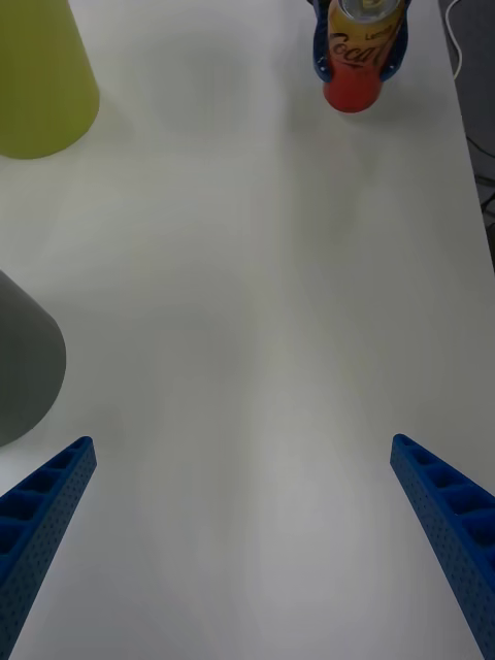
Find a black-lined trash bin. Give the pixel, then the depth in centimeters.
I can't find the black-lined trash bin in this picture.
Do you have the green bin in sight?
yes
I need to know: is the can at x=356, y=64 over 20 centimetres from the camera?
yes
Give a pixel on the gray bin, and its distance along the optical axis in centimeters.
x=21, y=372, 32.6 centimetres
